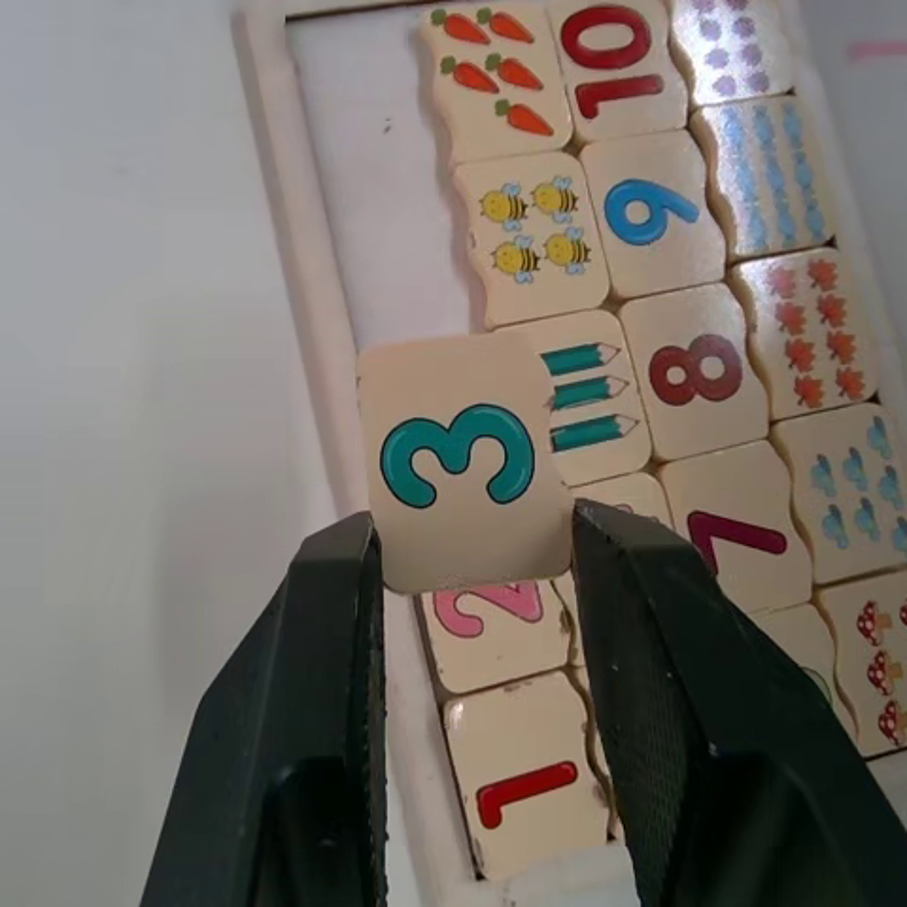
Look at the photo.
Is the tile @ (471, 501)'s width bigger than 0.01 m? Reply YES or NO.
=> YES
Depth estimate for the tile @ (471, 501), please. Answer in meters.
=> Roughly 0.10 m
